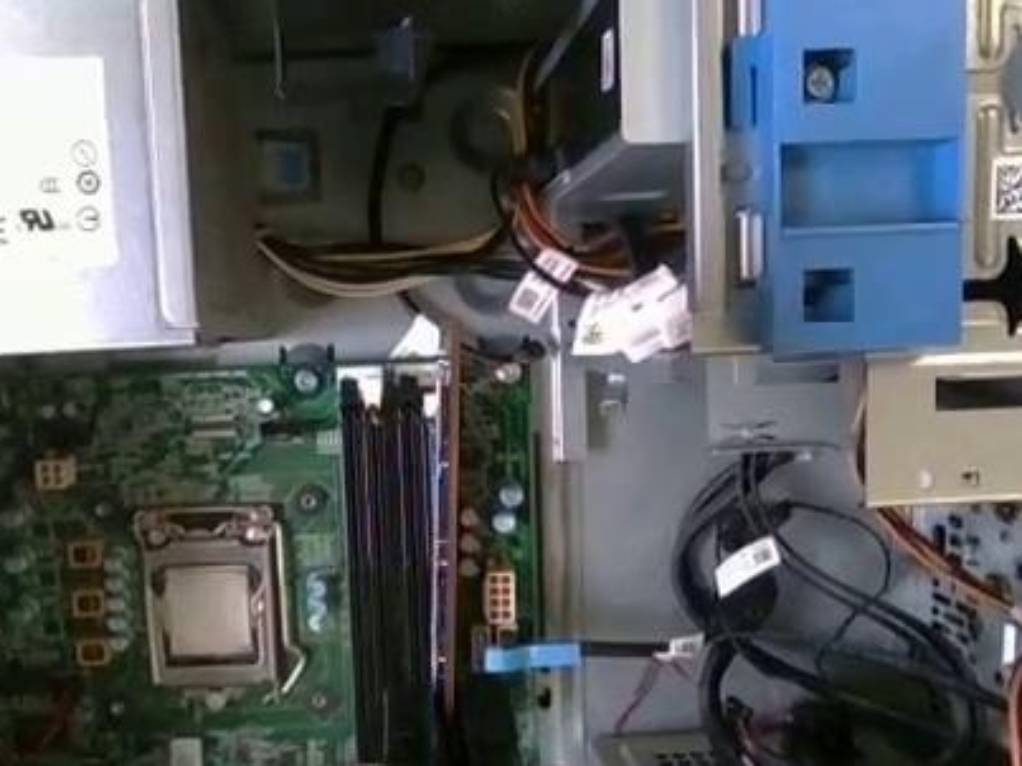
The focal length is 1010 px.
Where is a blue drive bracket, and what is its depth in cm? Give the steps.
Location: (850, 82)
Edge pixels: (749, 143), (962, 143)
Size in the image = 962 - 749 = 213 px
Real size ≈ 4.2 cm
Distance = focal length · real size / size in the image = 1010 · 4.2 / 213 = 19.9 cm
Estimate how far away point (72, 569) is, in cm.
36.8
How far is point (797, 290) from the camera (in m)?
0.20
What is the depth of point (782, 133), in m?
0.20
